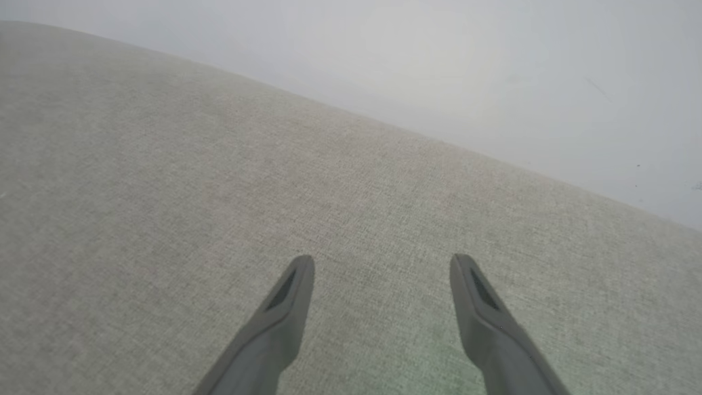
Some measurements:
Prompt: Less than 10 centimetres from the camera: is that where the surface at (275, 251) is? Answer yes or no.
Response: No

Prompt: the surface at (537, 207) or the surface at (608, 172) nearer to camera
Response: The surface at (537, 207)

Prompt: How far does the pale wall at (483, 45) sit from the surface at (469, 188)? Roughly is fine.
Response: 21 centimetres

